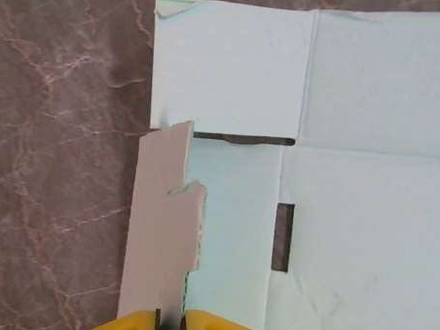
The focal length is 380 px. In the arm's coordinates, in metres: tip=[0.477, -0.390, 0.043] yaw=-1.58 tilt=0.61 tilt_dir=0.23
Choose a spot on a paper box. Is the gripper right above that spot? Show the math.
Paper box: at (375, 196)
Going straight down, the gripper lands at: (183, 310)
Gap right in the image: about 0.057 m
Gap up in the image: about 0.034 m
Image right, in the arm's axes = (cos(yaw), sin(yaw)) = (cos(-1.58), sin(-1.58)) = (-0.009, -1.000)
Image up, in the arm's axes = (-sin(yaw), cos(yaw)) = (1.000, -0.009)
Move = gap right * image right + gap up * image up = 0.057 * (-0.009, -1.000) + 0.034 * (1.000, -0.009) = (0.033, -0.057) m
Goal = tip + move = (0.477, -0.390) + (0.033, -0.057) = (0.510, -0.447) m
Distance to move = sqrt(0.033^2 + (-0.057)^2) = 0.066 m
Lined up (within 0.02 m)? 0.066 >= 0.02, so no
